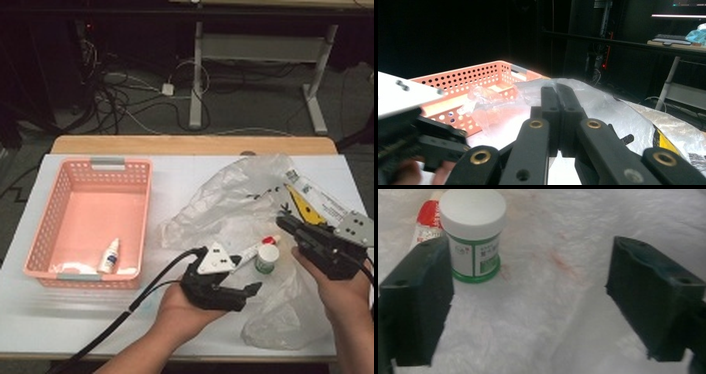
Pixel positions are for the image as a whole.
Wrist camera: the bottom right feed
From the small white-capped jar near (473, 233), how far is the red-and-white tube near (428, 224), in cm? 6.0 cm
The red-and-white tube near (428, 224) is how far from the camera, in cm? 19.3 cm
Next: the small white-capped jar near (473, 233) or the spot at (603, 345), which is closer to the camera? The small white-capped jar near (473, 233)
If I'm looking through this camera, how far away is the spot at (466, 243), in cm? 16.0 cm
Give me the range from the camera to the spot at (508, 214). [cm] 23.9 cm
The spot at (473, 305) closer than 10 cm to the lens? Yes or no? No
